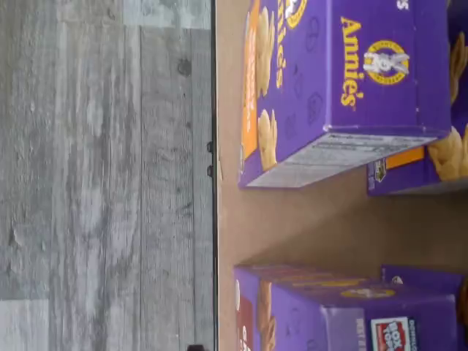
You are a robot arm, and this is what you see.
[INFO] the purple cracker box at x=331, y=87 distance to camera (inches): 5.9
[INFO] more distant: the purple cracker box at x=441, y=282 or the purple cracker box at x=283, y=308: purple cracker box at x=441, y=282
